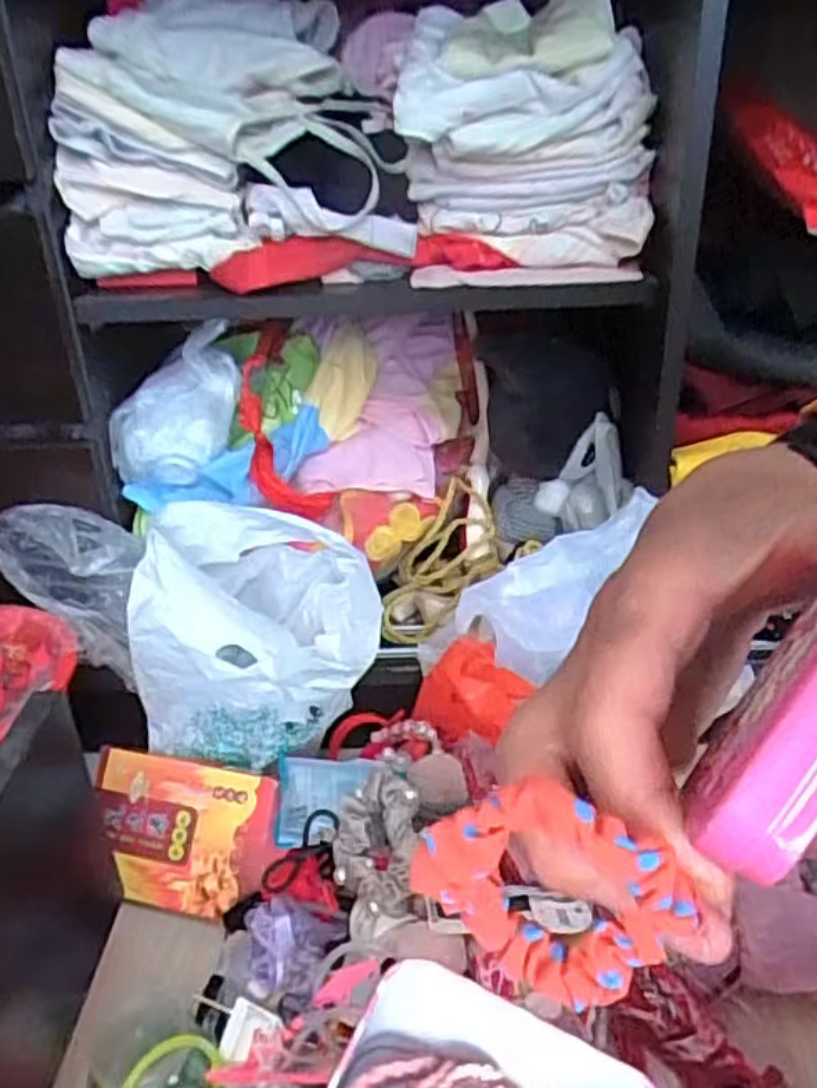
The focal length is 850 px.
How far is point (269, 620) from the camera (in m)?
0.572
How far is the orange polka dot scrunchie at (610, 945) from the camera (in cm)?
18.2
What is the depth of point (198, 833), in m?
0.610
